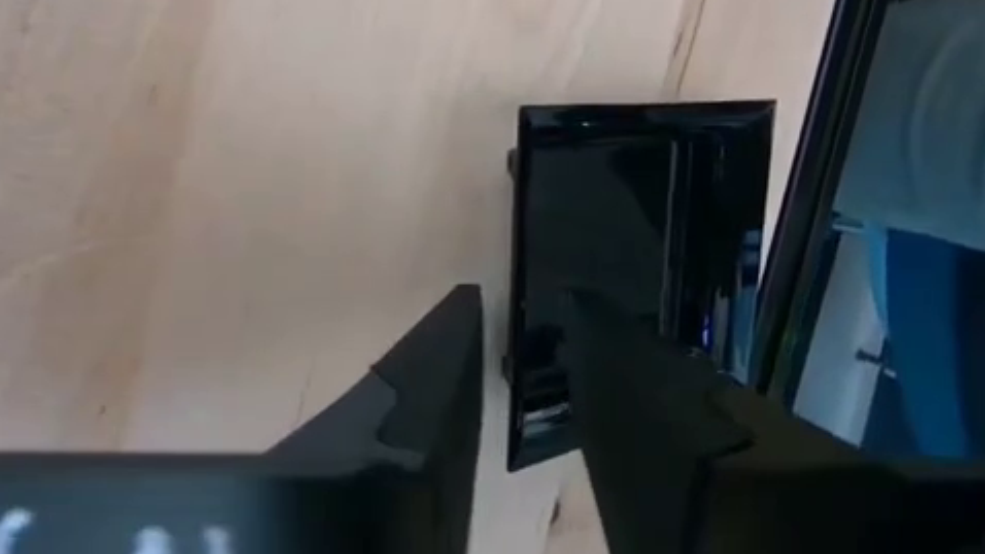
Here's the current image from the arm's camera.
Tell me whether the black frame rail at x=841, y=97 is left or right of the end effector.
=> Right, as far as I can tell.
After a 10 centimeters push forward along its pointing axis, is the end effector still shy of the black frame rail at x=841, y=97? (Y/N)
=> N
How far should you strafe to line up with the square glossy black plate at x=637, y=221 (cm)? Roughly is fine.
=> That's 2 centimeters right.
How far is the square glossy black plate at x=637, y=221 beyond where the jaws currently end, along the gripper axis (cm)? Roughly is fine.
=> 1 centimeter or so.
